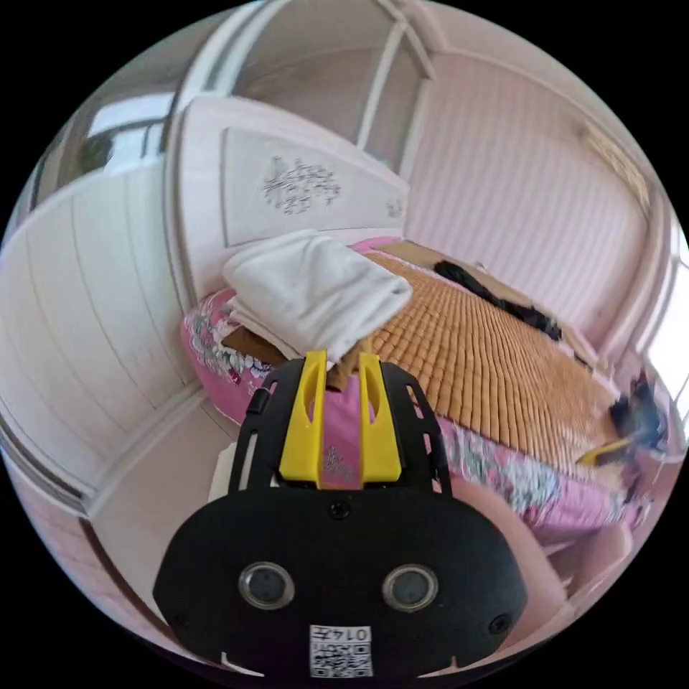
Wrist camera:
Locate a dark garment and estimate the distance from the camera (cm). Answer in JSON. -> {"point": [525, 313], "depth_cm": 96.8}
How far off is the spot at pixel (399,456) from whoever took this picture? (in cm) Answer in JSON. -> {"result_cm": 6.6}
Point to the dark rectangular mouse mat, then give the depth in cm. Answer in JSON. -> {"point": null, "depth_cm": null}
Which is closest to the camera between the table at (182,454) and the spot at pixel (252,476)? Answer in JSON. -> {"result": null}
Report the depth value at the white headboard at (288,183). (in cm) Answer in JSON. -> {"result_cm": 57.3}
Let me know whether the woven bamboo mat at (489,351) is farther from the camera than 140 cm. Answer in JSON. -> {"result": false}
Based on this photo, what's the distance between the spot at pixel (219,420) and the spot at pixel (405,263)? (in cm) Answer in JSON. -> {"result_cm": 136.0}
